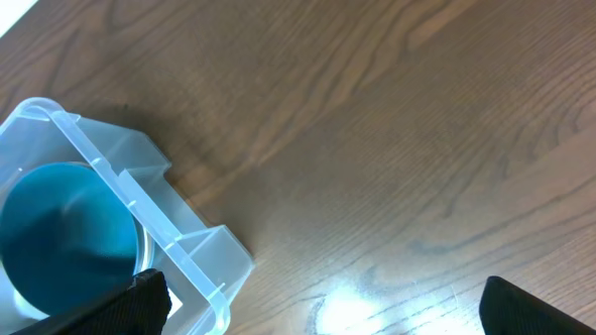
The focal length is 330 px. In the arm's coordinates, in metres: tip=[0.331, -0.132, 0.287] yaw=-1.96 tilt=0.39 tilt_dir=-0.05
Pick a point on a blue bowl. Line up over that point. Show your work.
Blue bowl: pixel (68, 228)
Where the gripper would land: (355, 195)
Error right in the picture ≈ -0.354 m
Error up in the picture ≈ -0.044 m
Picture right, in the arm's axes = (cos(yaw), sin(yaw)) = (cos(-1.96), sin(-1.96)) = (-0.379, -0.925)
Picture up, in the arm's axes = (-sin(yaw), cos(yaw)) = (0.925, -0.379)
Move = error right × picture right + error up × picture up = -0.354 × (-0.379, -0.925) + (-0.044) × (0.925, -0.379) = (0.093, 0.344) m
New position = tip + move = (0.331, -0.132) + (0.093, 0.344) = (0.424, 0.212) m
Length of the move = √(0.093² + 0.344²) = 0.356 m
Lined up to begin with (within 0.02 m)? 0.356 ≥ 0.02, so no
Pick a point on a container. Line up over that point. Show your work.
Container: pixel (200, 256)
Where the gripper would land: (355, 195)
Error right in the picture ≈ -0.144 m
Error up in the picture ≈ -0.052 m
Picture right, in the arm's axes = (cos(yaw), sin(yaw)) = (cos(-1.96), sin(-1.96)) = (-0.379, -0.925)
Picture up, in the arm's axes = (-sin(yaw), cos(yaw)) = (0.925, -0.379)
Move = error right × picture right + error up × picture up = -0.144 × (-0.379, -0.925) + (-0.052) × (0.925, -0.379) = (0.006, 0.153) m
New position = tip + move = (0.331, -0.132) + (0.006, 0.153) = (0.337, 0.021) m
Length of the move = √(0.006² + 0.153²) = 0.153 m
Lined up to begin with (within 0.02 m)? 0.153 ≥ 0.02, so no
